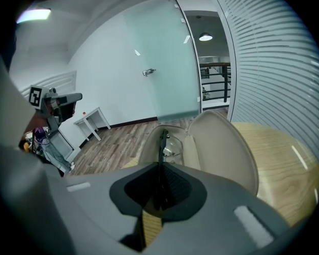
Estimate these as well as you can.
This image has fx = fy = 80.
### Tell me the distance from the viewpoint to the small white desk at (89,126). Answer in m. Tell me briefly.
Roughly 1.53 m from the viewpoint.

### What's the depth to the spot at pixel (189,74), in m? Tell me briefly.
Approximately 1.05 m.

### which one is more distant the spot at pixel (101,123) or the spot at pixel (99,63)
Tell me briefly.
The spot at pixel (101,123) is further away.

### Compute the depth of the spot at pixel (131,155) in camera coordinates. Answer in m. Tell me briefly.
That's 1.15 m.

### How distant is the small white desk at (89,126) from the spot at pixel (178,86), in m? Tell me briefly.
Somewhere around 2.19 m.

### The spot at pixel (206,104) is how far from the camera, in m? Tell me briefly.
It's 1.54 m away.

